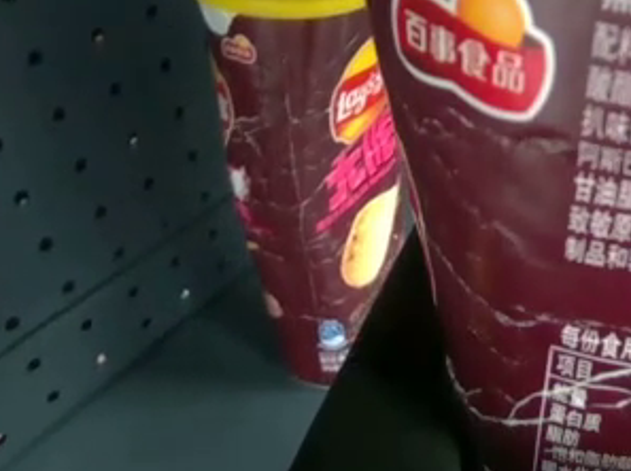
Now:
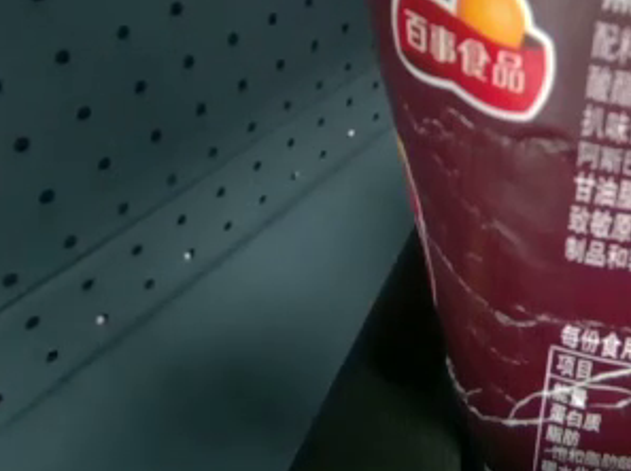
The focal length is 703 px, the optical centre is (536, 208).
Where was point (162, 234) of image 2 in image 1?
[157, 275]
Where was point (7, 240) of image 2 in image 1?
[8, 287]
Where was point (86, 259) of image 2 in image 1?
[84, 302]
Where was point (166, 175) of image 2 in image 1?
[160, 218]
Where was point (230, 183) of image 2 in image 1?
[220, 226]
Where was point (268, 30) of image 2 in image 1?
hidden
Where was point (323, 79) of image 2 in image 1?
hidden
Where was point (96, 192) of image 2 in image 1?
[93, 237]
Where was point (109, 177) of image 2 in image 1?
[105, 227]
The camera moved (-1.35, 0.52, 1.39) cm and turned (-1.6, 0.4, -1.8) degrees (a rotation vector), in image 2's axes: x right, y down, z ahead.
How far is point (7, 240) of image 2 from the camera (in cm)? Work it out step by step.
Same point in image 1: (8, 287)
Lens distortion: too large to triangulate
Estimated depth ~ 25.5 cm
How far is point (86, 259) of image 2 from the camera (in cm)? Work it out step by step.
Same point in image 1: (84, 302)
Lens distortion: too large to triangulate
Estimated depth ~ 29.1 cm
